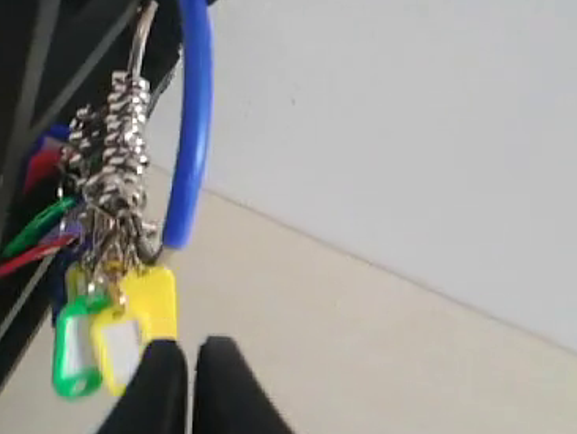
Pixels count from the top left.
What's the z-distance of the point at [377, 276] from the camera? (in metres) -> 0.622 metres
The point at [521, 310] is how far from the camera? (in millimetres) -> 634 millimetres
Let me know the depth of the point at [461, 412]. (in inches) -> 23.0 inches
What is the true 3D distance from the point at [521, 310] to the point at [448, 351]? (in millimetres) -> 70 millimetres
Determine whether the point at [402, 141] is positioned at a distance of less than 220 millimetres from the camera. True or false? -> False
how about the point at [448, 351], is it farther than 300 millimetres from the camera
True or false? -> True
